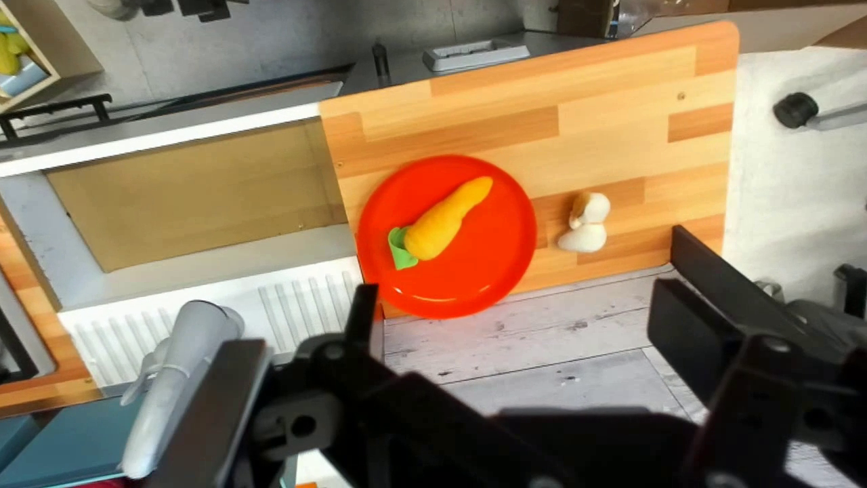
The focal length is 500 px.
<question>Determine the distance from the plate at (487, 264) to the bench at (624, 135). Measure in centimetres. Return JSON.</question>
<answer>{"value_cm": 19.7}</answer>
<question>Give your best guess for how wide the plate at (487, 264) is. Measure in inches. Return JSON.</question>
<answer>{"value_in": 7.7}</answer>
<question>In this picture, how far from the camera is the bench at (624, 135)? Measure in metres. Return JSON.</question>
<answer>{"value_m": 0.518}</answer>
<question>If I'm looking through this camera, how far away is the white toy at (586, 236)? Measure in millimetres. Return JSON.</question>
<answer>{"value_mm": 541}</answer>
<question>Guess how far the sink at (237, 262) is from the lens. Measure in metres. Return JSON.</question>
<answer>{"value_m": 0.588}</answer>
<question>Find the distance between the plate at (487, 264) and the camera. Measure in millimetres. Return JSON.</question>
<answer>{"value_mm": 554}</answer>
